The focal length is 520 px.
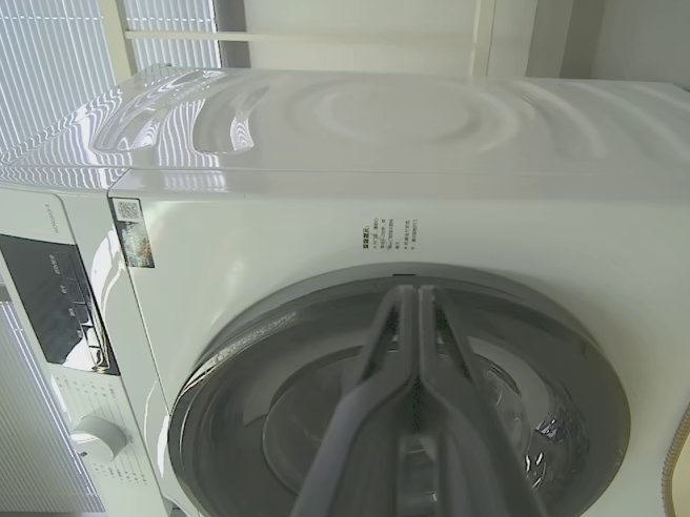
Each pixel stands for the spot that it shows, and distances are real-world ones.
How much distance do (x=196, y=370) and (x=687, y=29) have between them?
877mm

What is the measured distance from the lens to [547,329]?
0.44 metres

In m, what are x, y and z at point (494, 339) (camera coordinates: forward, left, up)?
(0.460, -0.136, -0.075)

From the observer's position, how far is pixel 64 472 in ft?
7.26

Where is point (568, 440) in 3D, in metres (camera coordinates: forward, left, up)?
(0.525, -0.237, -0.196)

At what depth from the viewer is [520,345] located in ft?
1.51

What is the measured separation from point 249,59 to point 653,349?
1180 mm

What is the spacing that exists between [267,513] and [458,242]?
412mm

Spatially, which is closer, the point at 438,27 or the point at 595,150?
the point at 595,150

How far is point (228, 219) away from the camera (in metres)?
0.45

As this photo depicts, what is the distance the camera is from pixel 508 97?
0.68 meters

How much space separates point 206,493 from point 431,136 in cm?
46.1

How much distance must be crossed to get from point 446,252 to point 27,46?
1.47 metres

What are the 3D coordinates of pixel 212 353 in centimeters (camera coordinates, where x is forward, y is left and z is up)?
(48.0, 11.9, -8.6)

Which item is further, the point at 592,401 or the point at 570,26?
the point at 570,26

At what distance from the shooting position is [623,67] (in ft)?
3.18

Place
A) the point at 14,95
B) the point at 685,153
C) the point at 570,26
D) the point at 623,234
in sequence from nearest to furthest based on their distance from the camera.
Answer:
the point at 623,234 < the point at 685,153 < the point at 570,26 < the point at 14,95

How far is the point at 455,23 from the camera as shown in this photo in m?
1.25

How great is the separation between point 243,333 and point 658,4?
0.91 meters

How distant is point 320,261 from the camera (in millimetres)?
465

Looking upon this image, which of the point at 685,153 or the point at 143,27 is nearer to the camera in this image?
the point at 685,153

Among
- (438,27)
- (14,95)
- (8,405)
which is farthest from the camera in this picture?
(8,405)

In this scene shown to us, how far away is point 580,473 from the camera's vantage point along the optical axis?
54.1 centimetres
